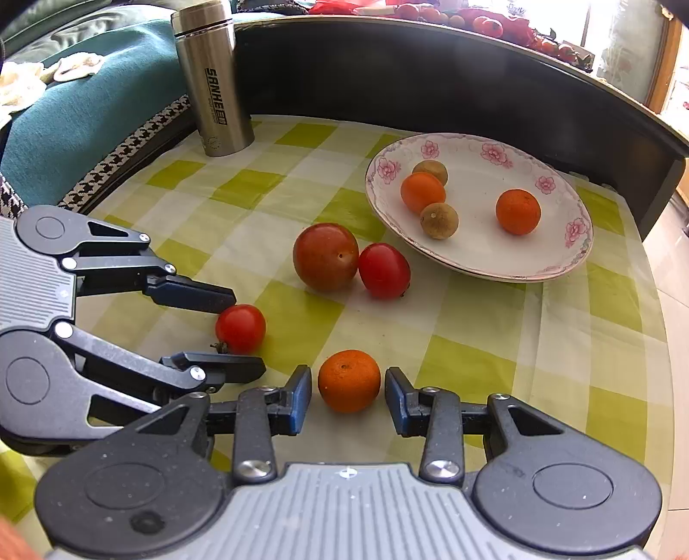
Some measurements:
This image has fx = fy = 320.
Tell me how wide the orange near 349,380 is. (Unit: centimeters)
2.8 cm
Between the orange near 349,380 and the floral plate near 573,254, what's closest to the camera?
the orange
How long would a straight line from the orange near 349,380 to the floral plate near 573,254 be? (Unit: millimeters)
176 mm
